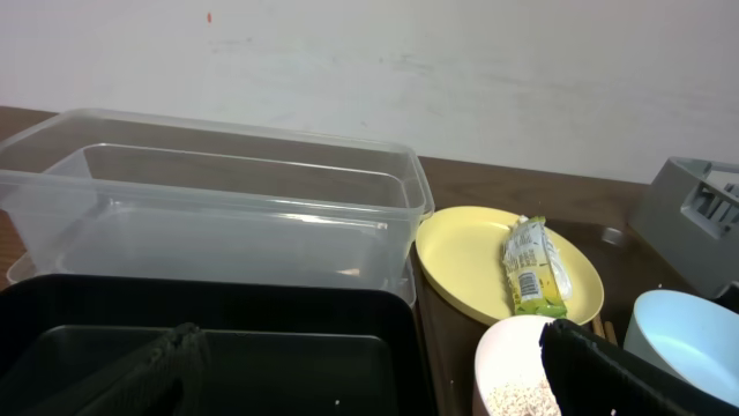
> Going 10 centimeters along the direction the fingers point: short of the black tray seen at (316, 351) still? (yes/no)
yes
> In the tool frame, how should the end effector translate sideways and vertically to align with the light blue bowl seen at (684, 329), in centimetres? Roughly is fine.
right: 27, then down: 16
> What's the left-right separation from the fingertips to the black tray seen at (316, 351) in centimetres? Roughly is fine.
left: 4
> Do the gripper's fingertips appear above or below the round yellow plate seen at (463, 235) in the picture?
below
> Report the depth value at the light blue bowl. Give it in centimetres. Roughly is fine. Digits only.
32
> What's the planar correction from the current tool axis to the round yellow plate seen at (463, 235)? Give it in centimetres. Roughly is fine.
right: 10, then down: 14
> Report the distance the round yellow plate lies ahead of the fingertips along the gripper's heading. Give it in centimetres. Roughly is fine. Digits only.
30
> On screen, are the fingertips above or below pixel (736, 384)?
above
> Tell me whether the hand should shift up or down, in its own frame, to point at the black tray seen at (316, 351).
down
